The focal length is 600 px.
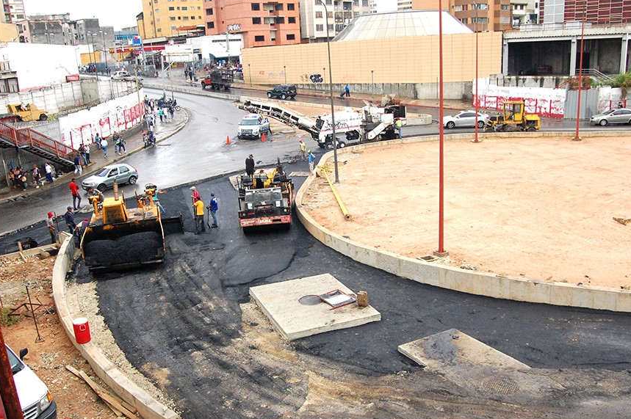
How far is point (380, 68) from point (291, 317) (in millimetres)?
58965

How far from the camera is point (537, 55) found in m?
73.8

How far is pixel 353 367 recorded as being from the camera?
13307mm

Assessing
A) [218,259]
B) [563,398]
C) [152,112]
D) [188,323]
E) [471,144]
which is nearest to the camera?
[563,398]

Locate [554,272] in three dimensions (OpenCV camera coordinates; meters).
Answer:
(6.93, 1.84, 17.48)

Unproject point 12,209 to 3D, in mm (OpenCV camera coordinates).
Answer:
(-15622, 0, 30870)

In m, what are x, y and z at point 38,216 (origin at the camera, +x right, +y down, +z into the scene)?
(-13.48, 0.36, 29.19)

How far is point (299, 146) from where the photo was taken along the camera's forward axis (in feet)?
147

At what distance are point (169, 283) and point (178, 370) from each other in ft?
19.6

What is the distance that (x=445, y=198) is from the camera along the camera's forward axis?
87.5 feet

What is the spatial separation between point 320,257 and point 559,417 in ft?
36.5

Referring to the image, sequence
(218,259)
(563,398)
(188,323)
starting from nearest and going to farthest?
(563,398)
(188,323)
(218,259)

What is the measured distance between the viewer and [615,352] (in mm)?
13493

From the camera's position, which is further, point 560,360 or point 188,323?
point 188,323

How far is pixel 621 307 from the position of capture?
15.4 m

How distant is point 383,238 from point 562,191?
1030 centimetres

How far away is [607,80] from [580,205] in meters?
32.7

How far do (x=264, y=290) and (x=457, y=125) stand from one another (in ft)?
110

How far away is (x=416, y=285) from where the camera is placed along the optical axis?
59.2 feet

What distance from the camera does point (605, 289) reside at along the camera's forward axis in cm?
1559

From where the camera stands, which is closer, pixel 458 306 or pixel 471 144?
pixel 458 306

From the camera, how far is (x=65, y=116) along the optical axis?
41925 millimetres

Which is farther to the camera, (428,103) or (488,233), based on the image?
(428,103)
